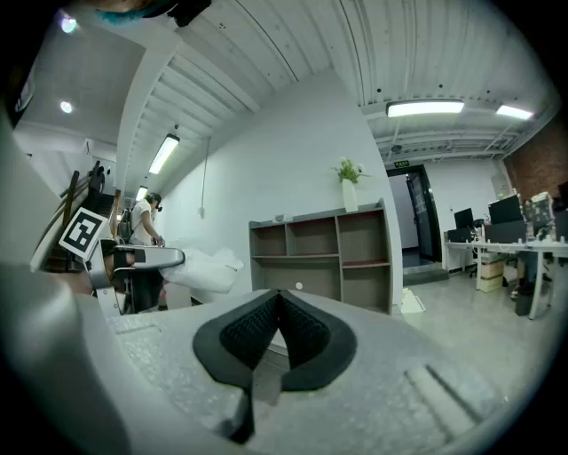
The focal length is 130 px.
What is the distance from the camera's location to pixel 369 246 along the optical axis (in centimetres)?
69.5

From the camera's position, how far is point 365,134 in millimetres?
724

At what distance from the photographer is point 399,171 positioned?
4.936 ft

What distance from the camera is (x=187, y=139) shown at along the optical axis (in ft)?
5.074

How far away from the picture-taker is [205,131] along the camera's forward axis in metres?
1.527

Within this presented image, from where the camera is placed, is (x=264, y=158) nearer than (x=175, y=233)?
Yes

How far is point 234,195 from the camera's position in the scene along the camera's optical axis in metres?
1.253

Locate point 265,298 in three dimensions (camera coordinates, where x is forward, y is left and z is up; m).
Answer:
(0.093, 0.014, -0.054)

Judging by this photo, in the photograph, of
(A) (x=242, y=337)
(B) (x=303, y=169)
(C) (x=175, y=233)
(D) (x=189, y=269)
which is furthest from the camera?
(C) (x=175, y=233)

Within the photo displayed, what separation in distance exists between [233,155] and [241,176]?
0.347m

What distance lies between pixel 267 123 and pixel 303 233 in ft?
3.689

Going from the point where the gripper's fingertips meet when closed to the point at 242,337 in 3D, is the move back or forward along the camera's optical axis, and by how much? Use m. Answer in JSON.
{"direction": "back", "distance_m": 0.042}

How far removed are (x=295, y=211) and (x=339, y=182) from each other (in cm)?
34.8

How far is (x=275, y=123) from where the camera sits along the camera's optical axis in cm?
108.2

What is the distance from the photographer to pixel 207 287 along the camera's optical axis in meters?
0.187

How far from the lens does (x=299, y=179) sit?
93.6 centimetres

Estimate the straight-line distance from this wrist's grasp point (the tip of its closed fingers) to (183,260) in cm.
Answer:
16.5

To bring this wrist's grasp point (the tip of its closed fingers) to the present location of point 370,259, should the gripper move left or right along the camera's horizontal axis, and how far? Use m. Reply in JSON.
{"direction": "right", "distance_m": 0.506}

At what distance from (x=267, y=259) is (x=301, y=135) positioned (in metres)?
1.017

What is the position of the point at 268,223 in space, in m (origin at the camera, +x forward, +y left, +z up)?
(1.000, 0.118, 0.022)

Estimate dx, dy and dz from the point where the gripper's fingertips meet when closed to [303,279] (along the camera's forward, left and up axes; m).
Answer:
(0.766, -0.135, -0.308)

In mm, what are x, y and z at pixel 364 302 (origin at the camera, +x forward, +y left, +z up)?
(675, -483, -459)

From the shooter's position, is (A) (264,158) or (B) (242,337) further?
(A) (264,158)

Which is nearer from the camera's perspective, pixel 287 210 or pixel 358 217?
pixel 358 217

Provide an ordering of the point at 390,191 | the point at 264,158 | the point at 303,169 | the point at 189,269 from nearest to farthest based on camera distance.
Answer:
the point at 189,269, the point at 390,191, the point at 303,169, the point at 264,158

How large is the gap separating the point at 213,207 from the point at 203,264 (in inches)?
55.81

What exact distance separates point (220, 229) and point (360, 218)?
1270 mm
